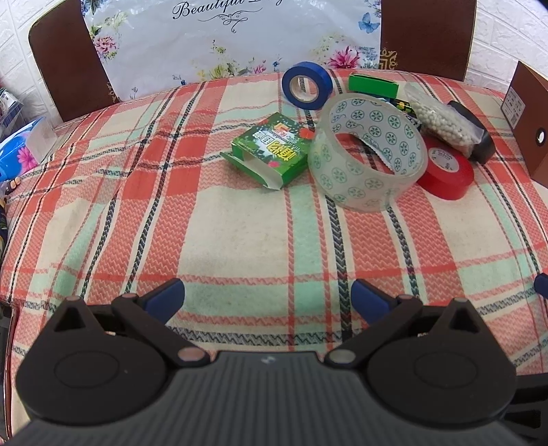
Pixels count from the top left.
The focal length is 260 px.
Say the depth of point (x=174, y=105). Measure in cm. roughly 31.4 cm
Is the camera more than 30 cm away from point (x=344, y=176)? no
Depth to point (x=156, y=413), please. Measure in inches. roughly 1.4 in
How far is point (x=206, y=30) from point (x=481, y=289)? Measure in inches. roughly 18.0 in
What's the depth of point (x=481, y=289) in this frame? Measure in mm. roughly 136 mm
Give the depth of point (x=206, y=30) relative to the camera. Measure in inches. roughly 11.9 in
